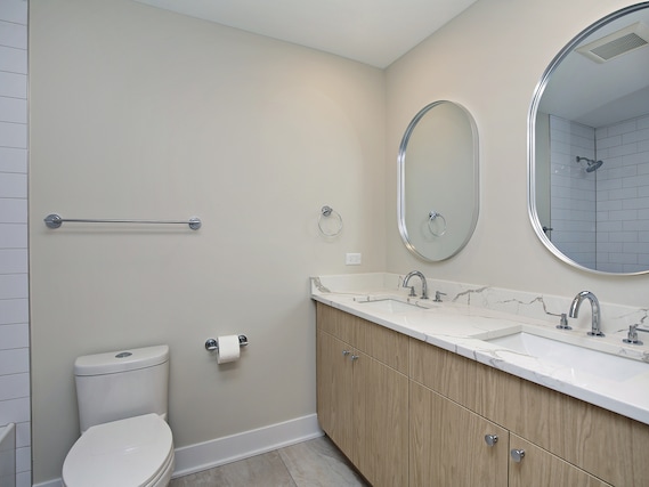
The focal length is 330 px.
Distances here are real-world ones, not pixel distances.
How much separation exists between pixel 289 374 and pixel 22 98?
6.42 ft

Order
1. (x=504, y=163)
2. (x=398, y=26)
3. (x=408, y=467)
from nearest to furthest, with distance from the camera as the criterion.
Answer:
1. (x=408, y=467)
2. (x=504, y=163)
3. (x=398, y=26)

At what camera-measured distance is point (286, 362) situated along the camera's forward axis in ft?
6.75

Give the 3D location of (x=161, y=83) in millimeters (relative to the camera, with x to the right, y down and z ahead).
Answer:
(-864, -845, 1741)

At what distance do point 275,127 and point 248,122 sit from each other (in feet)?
0.54

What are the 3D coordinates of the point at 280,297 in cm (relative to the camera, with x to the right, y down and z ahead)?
(-27, 33, 203)

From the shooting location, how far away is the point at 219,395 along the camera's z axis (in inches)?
73.5

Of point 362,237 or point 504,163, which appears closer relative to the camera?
point 504,163

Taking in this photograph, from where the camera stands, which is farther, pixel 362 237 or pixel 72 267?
pixel 362 237

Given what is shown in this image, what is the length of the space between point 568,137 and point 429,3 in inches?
39.0

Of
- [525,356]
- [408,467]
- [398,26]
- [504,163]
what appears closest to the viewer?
[525,356]

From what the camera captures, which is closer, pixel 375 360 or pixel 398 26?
pixel 375 360

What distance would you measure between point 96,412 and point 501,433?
1.62 metres

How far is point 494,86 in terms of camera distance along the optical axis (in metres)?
1.59

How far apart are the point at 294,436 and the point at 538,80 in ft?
7.49

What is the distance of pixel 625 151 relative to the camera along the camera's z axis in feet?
3.95

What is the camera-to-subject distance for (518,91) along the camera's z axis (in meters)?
1.48

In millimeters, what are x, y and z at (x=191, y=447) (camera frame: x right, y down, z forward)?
(-724, 1107, 1785)

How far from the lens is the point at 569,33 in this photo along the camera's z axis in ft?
4.25

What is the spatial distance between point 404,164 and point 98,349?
6.69ft

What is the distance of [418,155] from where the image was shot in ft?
6.89

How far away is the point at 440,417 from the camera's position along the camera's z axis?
1163mm

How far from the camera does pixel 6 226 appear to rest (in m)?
1.47
